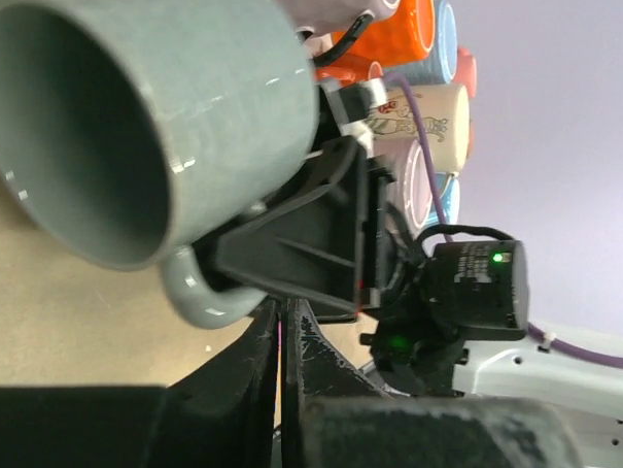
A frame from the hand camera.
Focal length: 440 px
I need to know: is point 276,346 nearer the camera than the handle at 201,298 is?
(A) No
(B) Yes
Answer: B
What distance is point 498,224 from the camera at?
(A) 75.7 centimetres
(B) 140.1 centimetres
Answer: A
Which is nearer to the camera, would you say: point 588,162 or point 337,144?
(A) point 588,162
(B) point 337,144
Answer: B
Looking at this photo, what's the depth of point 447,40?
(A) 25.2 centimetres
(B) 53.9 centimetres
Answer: B
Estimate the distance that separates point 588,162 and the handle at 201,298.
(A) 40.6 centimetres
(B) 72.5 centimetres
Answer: B
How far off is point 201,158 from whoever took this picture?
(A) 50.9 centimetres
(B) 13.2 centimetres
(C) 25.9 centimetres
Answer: B
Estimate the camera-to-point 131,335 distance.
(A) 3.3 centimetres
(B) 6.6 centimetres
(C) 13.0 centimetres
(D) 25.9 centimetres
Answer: D
